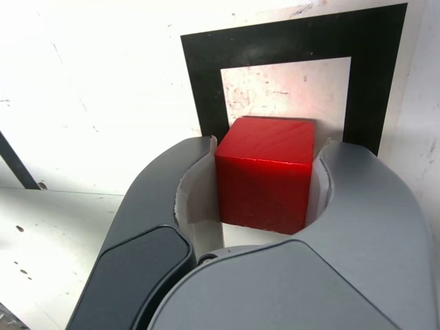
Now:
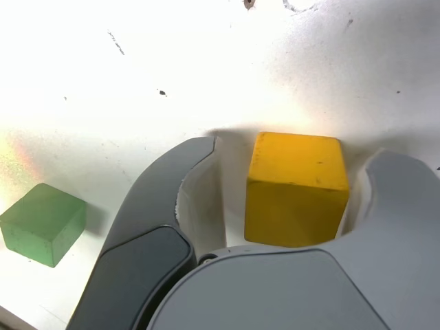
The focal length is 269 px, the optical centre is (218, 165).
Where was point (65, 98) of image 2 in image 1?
hidden
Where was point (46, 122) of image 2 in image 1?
hidden
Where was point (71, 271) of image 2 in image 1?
hidden
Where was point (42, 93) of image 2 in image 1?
hidden
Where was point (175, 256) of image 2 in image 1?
on the gripper
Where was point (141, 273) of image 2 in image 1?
on the gripper
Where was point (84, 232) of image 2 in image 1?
hidden
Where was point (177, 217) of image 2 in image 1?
on the gripper
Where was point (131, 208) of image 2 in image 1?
on the gripper
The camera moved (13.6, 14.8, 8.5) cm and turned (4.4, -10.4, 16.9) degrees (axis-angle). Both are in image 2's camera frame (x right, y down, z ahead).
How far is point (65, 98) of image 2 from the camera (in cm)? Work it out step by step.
Same point in image 1: hidden, so can't triangulate
Estimated depth ≈ 15.6 cm
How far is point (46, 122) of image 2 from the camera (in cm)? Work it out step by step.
Same point in image 1: hidden, so can't triangulate
Estimated depth ≈ 17.1 cm
